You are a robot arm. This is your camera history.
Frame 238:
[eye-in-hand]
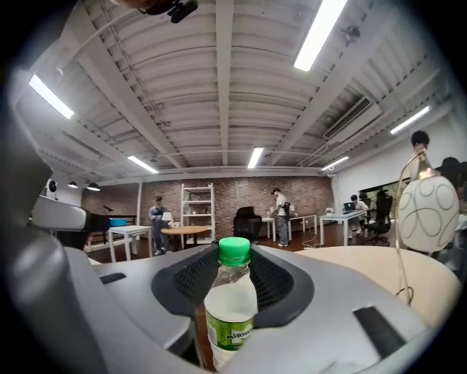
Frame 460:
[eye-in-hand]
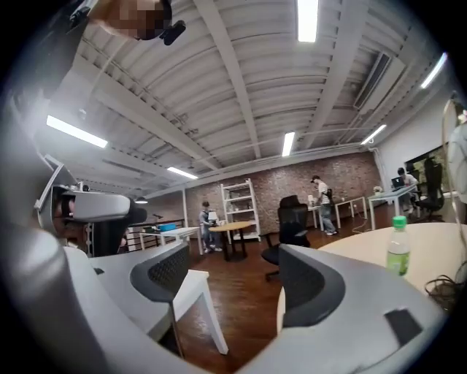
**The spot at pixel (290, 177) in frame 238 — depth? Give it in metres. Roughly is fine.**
4.6

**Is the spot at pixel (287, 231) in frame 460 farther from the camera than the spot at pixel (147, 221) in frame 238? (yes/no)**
No

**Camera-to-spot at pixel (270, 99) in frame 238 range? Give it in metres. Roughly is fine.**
1.7

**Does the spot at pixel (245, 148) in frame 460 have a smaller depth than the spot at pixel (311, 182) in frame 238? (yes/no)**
Yes

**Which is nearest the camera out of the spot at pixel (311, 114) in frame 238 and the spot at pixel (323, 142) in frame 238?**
spot at pixel (311, 114) in frame 238

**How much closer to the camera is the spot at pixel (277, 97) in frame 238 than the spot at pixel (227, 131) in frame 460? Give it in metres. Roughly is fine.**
1.0

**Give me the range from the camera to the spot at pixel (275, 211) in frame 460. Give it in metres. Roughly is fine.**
3.8

